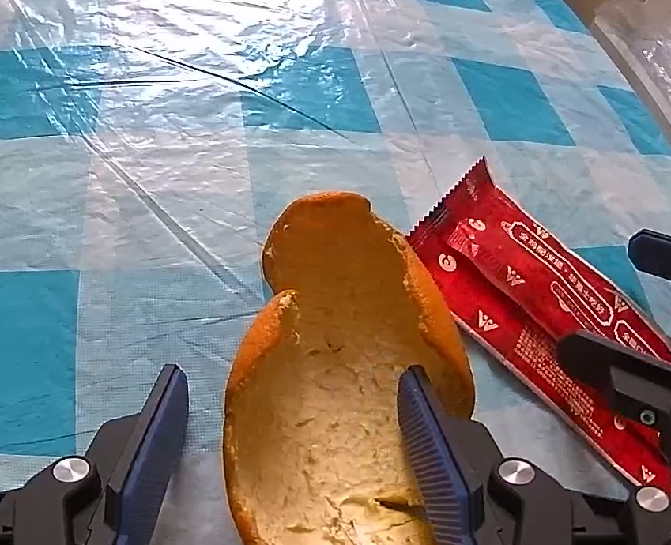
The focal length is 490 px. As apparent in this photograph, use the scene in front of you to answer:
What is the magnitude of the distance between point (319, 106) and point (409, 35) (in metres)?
0.082

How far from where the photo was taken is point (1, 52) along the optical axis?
0.163 meters

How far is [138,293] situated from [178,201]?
0.116 ft

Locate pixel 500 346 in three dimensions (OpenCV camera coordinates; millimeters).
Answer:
(55, 24, 153)

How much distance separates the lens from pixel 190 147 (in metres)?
0.164

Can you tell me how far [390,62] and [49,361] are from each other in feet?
0.623

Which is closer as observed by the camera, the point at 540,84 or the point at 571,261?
the point at 571,261

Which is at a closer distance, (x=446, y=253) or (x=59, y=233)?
(x=59, y=233)

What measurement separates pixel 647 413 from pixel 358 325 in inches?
3.52

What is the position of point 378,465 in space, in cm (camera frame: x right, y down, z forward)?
(1.1, 4.6, 10.9)

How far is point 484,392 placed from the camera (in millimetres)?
147

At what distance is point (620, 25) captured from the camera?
621 millimetres

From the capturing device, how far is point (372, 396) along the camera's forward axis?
0.382 ft

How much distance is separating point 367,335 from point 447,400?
0.027 m

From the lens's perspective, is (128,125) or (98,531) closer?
(98,531)

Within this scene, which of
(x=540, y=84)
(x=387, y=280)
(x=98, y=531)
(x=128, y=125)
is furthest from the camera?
(x=540, y=84)

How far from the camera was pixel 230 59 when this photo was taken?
190mm

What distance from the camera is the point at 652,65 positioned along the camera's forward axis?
58.2 centimetres

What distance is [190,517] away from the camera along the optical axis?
10.9cm

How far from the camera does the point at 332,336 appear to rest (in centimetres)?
12.1

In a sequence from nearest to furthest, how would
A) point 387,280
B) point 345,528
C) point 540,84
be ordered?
point 345,528 < point 387,280 < point 540,84

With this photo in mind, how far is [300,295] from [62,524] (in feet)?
0.264

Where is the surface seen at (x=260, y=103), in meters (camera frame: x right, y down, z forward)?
(-0.029, -0.067, 0.182)
